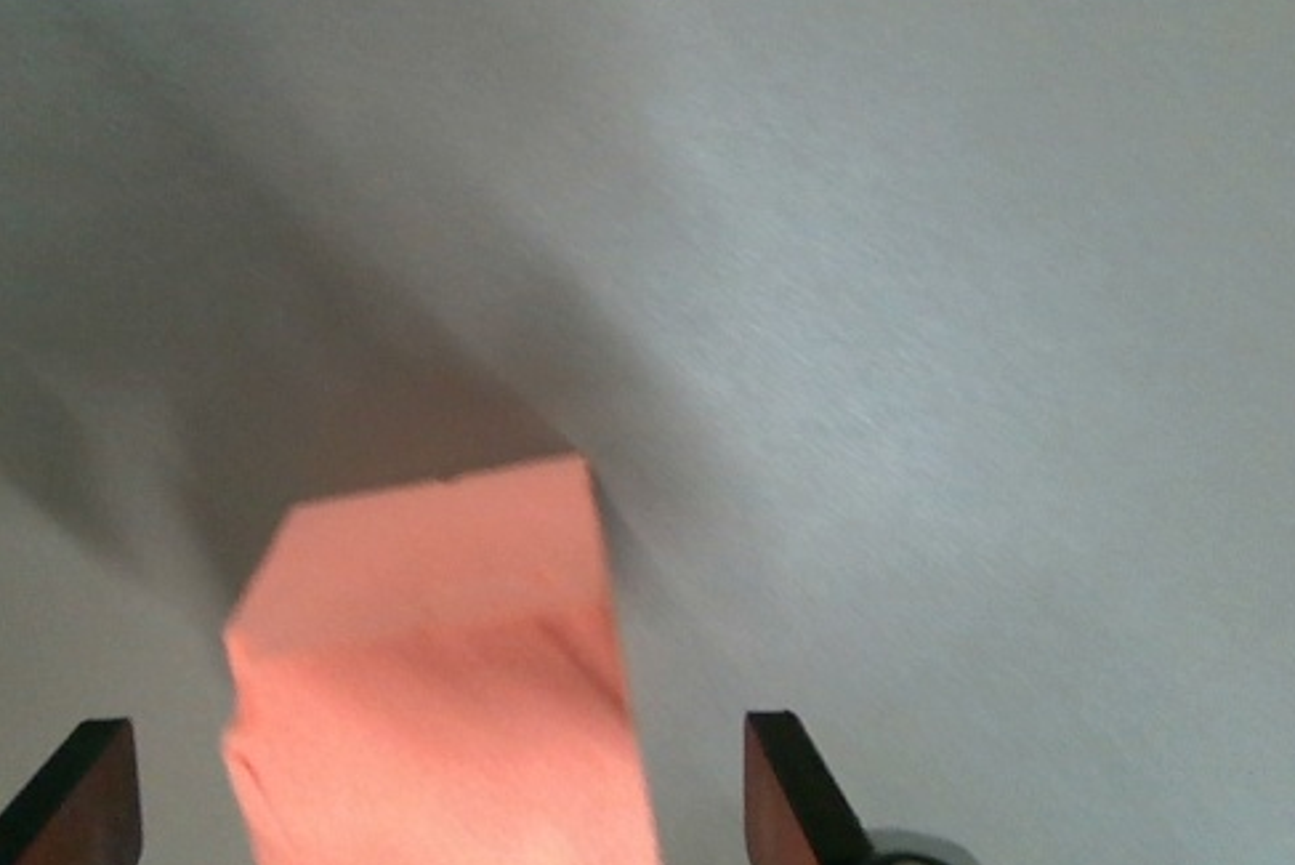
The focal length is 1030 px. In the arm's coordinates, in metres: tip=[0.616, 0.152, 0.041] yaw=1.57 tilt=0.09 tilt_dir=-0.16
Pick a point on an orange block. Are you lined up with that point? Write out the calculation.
Orange block: at (432, 754)
Spot straight below the gripper: (444, 727)
Error right in the image ≈ 0.000 m
Error up in the image ≈ 0.006 m, ignoring height (the point only appears below the landing spot because of the viewpoint)
Image right, in the arm's axes = (cos(yaw), sin(yaw)) = (cos(1.57), sin(1.57)) = (0.001, 1.000)
Image up, in the arm's axes = (-sin(yaw), cos(yaw)) = (-1.000, 0.001)
Move = error right * image right + error up * image up = 0.000 * (0.001, 1.000) + 0.006 * (-1.000, 0.001) = (-0.006, 0.000) m
Target = tip + move = (0.616, 0.152) + (-0.006, 0.000) = (0.610, 0.152) m
Distance to move = sqrt((-0.006)^2 + 0.000^2) = 0.006 m
Lined up (within 0.02 m)? 0.006 < 0.02, so yes
